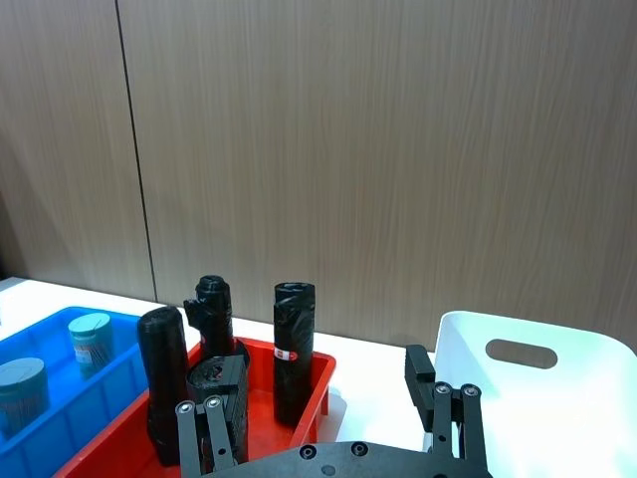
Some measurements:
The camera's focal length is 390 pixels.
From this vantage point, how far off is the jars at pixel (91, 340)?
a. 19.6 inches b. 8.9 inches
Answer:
a
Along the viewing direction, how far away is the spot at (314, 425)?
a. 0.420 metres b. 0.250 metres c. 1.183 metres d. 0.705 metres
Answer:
a
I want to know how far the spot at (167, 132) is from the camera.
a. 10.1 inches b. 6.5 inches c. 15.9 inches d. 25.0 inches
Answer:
d
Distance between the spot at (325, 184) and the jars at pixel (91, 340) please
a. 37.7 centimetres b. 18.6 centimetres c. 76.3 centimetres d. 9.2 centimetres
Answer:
a
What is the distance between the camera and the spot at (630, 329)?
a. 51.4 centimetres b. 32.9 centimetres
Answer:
a
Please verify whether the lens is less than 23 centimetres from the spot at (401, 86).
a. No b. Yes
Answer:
a
